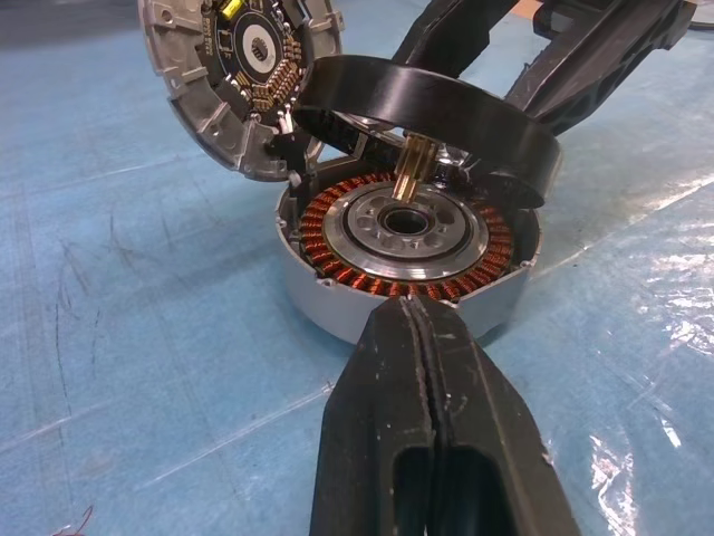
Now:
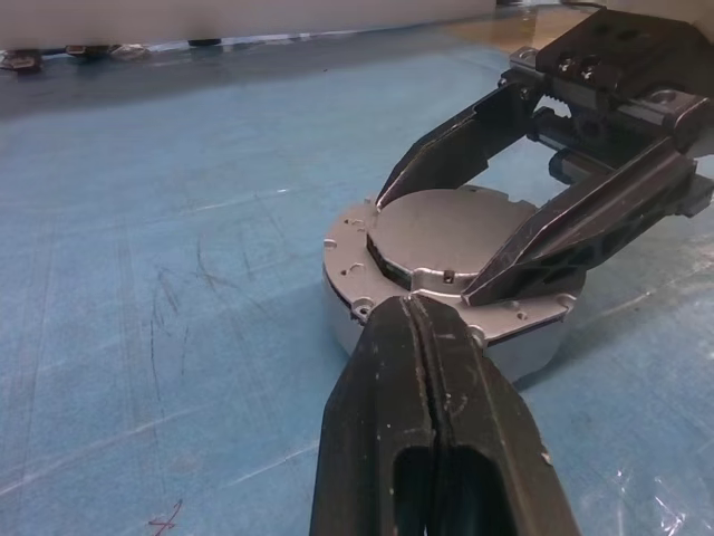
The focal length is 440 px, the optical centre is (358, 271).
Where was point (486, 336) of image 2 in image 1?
hidden
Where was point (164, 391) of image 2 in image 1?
[71, 384]
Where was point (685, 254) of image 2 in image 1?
[622, 206]
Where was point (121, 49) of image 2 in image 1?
out of view
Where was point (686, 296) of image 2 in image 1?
[621, 249]
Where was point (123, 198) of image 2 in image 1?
[21, 161]
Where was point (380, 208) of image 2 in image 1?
moved
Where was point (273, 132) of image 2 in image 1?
hidden
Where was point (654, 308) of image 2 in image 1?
[591, 264]
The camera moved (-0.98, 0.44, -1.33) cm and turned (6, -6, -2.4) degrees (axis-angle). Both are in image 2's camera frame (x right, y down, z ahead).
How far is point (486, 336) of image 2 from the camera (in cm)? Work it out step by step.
Same point in image 1: hidden, so can't triangulate
Depth by eye ≈ 12.8 cm
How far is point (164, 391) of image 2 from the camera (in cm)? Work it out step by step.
Same point in image 1: (71, 384)
Lens distortion: small
With the camera's turn undone = (71, 384) rotated by (-6, 6, 2.4) degrees = (120, 415)
Parallax in x = 120 − 164 = -44 px
Pixels from centre = 120 − 358 = -238 px
Depth = (focal length × move right − pixels from centre × move ahead) ÷ parallax = (440 × (-0.98) − (-238) × (-1.33)) ÷ (-44) = (-431.2 − 316.54) ÷ (-44) = -747.74 ÷ (-44) = 17.0 cm
